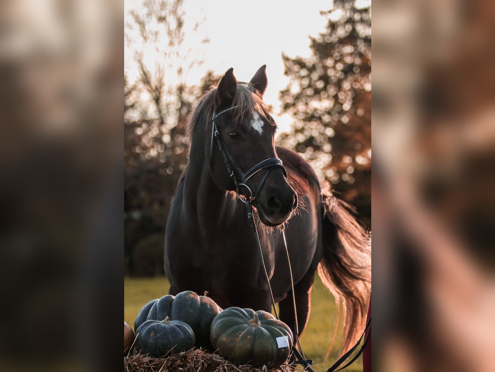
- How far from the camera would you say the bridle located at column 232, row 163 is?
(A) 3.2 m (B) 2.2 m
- (A) 3.2 m
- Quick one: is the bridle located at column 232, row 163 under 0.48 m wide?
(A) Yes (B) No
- (A) Yes
